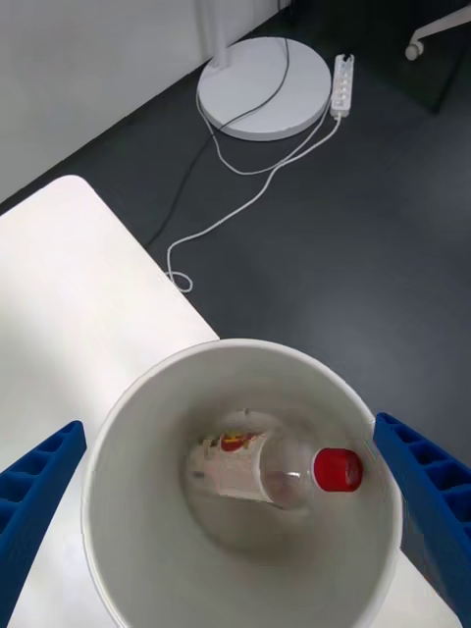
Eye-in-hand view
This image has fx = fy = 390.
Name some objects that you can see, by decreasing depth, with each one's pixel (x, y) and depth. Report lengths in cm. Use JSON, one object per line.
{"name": "white round lamp base", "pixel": [255, 70], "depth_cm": 171.5}
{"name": "white chair caster", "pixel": [415, 49], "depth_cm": 168.3}
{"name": "white power strip", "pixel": [340, 102], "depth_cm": 159.9}
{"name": "white bucket", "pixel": [150, 564], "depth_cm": 29.5}

